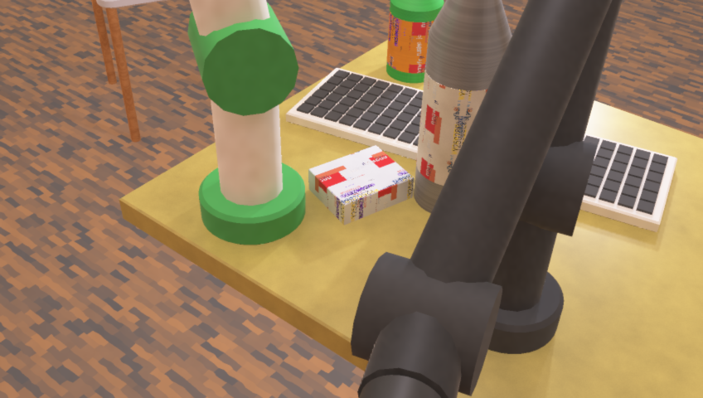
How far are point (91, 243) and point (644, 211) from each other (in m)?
1.495

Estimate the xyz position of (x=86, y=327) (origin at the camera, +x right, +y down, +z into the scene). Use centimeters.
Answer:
(-60.0, 29.0, 166.7)

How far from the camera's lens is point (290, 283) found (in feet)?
2.226

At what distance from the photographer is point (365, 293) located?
17.55 inches

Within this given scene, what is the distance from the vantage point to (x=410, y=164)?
829mm

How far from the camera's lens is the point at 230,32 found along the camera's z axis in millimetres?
584

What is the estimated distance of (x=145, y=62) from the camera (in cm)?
264.1

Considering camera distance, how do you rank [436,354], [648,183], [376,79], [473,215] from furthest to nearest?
[376,79]
[648,183]
[473,215]
[436,354]

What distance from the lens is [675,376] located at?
1.982 feet

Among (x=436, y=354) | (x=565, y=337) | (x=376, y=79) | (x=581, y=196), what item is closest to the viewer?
(x=436, y=354)

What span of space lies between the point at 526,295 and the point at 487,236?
0.164 meters

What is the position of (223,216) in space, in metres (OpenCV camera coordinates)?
(-0.122, 0.017, 0.699)

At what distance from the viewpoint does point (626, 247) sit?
727 mm

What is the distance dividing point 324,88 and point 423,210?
0.799ft

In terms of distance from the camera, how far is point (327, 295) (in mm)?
667

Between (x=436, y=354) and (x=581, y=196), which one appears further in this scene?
(x=581, y=196)

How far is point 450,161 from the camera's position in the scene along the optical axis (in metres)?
0.713

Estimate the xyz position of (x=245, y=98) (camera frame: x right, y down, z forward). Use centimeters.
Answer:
(-8.9, -8.5, 62.1)

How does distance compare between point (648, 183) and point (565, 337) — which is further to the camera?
point (648, 183)

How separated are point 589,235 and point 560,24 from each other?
0.309 metres

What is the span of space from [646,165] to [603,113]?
13.6 centimetres

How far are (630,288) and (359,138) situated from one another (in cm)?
33.8
